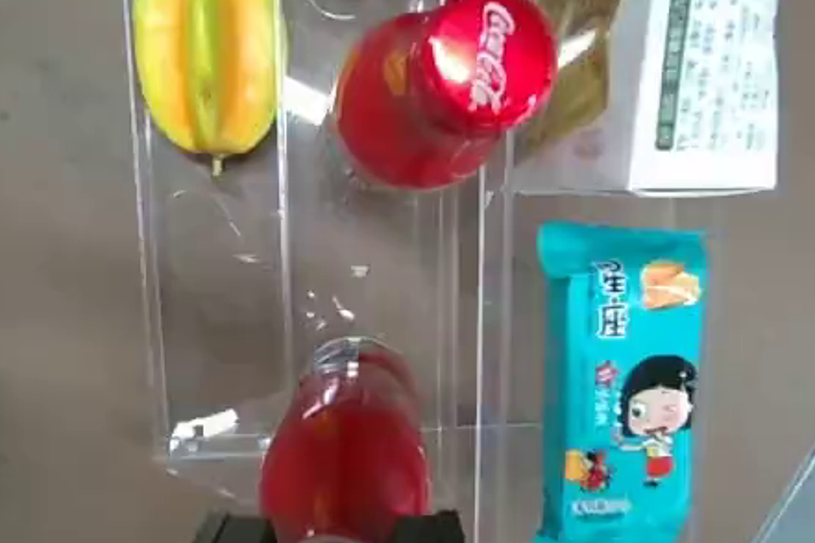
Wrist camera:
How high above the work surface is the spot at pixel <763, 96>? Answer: 25.1 centimeters
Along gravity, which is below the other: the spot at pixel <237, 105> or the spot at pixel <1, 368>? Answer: the spot at pixel <1, 368>
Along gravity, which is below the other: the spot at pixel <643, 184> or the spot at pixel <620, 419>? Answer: the spot at pixel <620, 419>
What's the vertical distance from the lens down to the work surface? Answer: 40.5 centimeters
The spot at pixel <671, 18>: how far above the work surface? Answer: 25.0 centimeters
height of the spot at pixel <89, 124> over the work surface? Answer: 0.0 centimeters
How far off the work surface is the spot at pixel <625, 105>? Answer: 24.2 centimeters
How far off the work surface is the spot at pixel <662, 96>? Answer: 24.9 centimeters
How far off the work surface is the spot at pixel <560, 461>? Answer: 18.5 centimeters
